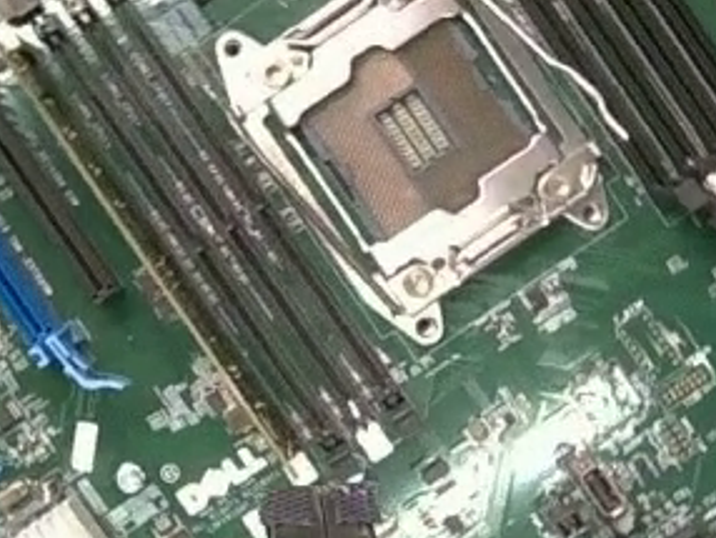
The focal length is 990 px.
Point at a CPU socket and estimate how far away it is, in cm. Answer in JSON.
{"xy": [414, 128], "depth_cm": 27.5}
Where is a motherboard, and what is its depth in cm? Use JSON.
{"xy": [259, 116], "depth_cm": 27.6}
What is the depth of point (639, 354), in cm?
27.6
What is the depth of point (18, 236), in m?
0.280
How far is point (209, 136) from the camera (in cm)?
27.3
